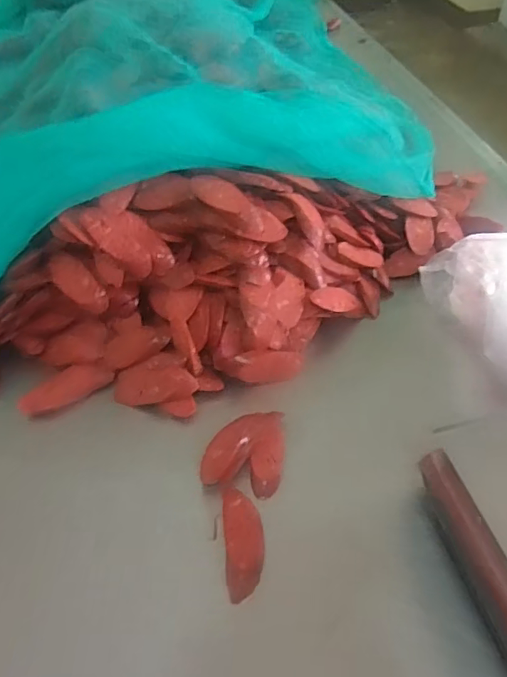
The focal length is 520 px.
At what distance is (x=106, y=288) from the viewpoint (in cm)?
62.0

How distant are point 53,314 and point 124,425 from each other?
0.177 m

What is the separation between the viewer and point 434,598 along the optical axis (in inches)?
18.10

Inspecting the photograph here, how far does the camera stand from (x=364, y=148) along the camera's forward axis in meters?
0.718

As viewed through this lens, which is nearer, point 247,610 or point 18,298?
point 247,610

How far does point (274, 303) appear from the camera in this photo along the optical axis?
61.6 cm

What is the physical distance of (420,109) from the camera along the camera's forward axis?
1087mm

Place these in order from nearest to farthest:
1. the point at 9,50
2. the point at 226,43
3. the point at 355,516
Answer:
the point at 355,516, the point at 226,43, the point at 9,50

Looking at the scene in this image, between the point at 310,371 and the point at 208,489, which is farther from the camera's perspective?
the point at 310,371

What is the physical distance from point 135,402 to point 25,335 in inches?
7.06

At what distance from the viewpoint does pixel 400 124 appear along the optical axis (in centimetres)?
99.7

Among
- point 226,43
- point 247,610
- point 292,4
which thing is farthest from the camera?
point 292,4

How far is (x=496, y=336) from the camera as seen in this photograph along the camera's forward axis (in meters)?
0.586

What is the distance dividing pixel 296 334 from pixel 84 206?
29.9 cm

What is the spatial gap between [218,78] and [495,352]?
57.8cm

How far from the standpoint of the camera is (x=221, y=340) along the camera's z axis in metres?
0.615

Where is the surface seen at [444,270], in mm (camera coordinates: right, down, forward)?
(254, -90, 683)

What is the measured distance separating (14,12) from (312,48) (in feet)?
3.315

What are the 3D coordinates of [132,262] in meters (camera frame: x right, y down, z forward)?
(-0.142, -0.089, 0.605)

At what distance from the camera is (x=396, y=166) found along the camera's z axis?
0.727 metres

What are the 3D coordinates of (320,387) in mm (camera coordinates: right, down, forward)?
(82, 60, 637)

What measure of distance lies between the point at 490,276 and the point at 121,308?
1.516 feet

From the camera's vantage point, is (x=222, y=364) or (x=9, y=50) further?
(x=9, y=50)
